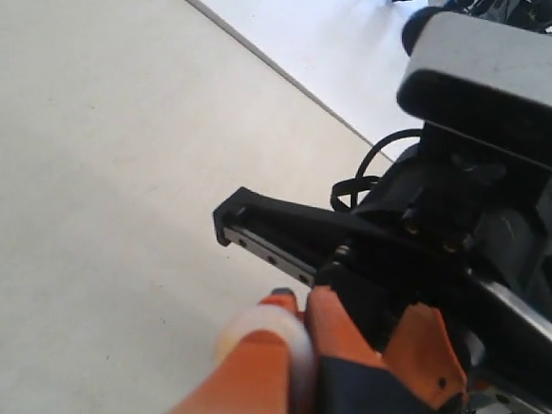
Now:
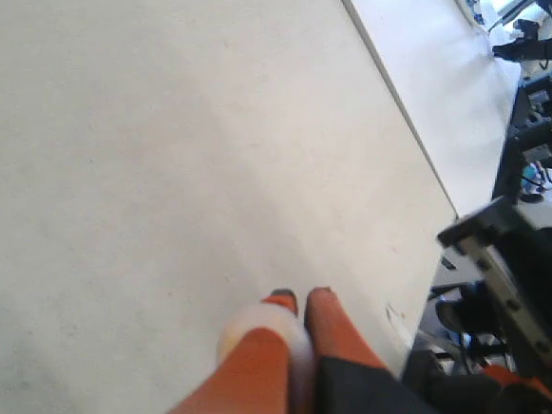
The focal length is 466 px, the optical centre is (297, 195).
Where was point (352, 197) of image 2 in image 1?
[279, 192]
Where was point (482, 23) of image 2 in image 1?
out of view
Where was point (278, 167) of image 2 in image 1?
[190, 197]
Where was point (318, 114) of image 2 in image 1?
[218, 131]
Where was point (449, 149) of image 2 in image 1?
[372, 107]
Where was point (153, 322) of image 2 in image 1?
[98, 388]
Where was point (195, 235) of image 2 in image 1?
[118, 294]
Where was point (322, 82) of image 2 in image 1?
[213, 100]
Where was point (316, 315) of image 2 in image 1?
on the gripper
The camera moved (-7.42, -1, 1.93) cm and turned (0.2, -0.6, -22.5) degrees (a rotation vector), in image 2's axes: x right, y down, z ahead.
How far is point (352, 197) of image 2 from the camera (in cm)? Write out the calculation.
In image 1: (279, 192)
Lens distortion: small
With the camera's turn undone = (279, 192) rotated by (-0.2, 0.6, 22.5) degrees = (286, 188)
Disparity in x = 286 - 352 = -66 px
Pixels from centre = 286 - 297 = -11 px
Depth = (focal length × move right - pixels from centre × move ahead) / disparity = (466 × (-7.42) - (-11) × 1.93) / (-66) = (-3457.72 - (-21.23)) / (-66) = -3436.49 / (-66) = 52.1 cm
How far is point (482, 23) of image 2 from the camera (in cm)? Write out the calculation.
In image 1: out of view, so can't triangulate
Estimated depth ≈ 154.0 cm
